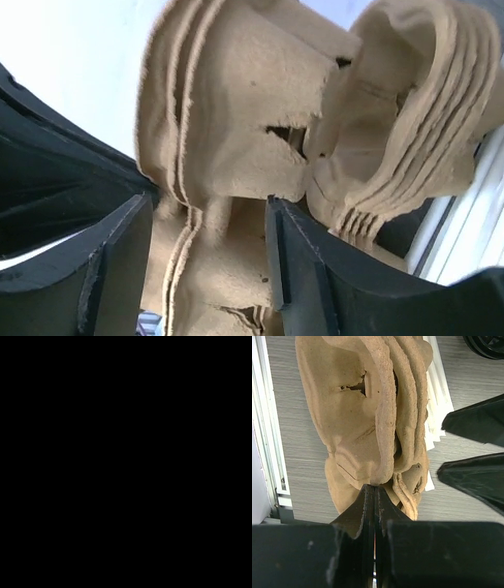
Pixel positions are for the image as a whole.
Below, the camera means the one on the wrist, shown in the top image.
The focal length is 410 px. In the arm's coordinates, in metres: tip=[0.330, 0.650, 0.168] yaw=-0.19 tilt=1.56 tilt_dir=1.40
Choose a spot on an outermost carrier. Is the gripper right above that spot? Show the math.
Outermost carrier: at (237, 116)
Going straight down, the gripper lands at: (472, 267)
Offset right in the picture ≈ 0.018 m, after correcting for the viewing angle (in raw pixels, the point is left of the landing spot)
Offset up in the picture ≈ 0.031 m
Picture right, in the arm's axes = (cos(yaw), sin(yaw)) = (cos(-0.19), sin(-0.19)) = (0.982, -0.189)
Picture up, in the arm's axes = (-sin(yaw), cos(yaw)) = (0.189, 0.982)
Move = offset right * picture right + offset up * picture up = 0.018 * (0.982, -0.189) + 0.031 * (0.189, 0.982) = (0.024, 0.027) m
Target = tip + move = (0.330, 0.650) + (0.024, 0.027) = (0.354, 0.677) m
Distance to move = sqrt(0.024^2 + 0.027^2) = 0.036 m
Lined up (within 0.02 m)? 0.036 >= 0.02, so no
